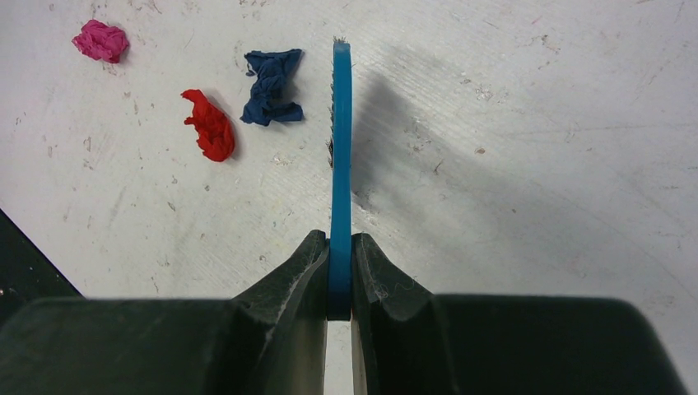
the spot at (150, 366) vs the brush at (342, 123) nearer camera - the spot at (150, 366)
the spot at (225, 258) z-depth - 30.6 cm
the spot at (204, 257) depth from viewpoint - 31.4 cm
